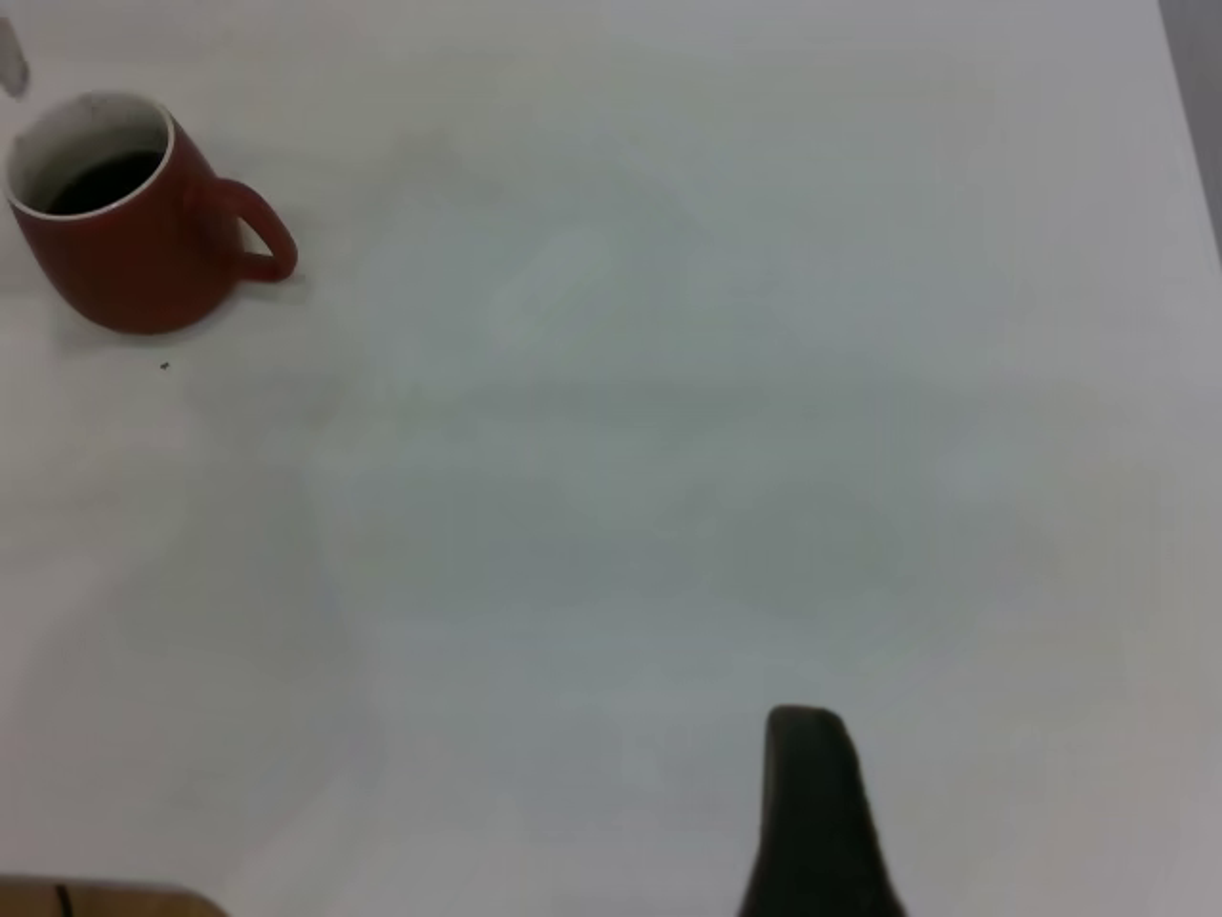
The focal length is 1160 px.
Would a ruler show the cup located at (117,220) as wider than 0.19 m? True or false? false
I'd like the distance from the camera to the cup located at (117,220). approximately 51.1 cm
